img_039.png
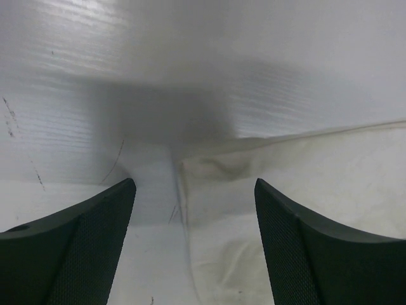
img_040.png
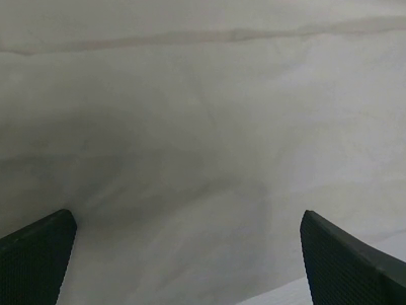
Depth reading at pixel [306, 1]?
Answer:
roughly 17.8 cm
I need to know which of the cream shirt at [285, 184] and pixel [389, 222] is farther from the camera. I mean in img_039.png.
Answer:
pixel [389, 222]
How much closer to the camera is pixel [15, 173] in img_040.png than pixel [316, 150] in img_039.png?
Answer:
2.8 cm
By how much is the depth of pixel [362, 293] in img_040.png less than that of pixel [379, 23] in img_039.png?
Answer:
3.9 cm
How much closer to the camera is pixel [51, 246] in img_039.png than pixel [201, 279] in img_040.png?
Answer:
10.8 cm
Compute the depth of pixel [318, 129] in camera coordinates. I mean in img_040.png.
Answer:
roughly 19.0 cm
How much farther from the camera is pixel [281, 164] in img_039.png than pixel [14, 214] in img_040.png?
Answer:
2.8 cm
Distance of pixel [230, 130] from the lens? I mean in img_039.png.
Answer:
roughly 14.5 cm
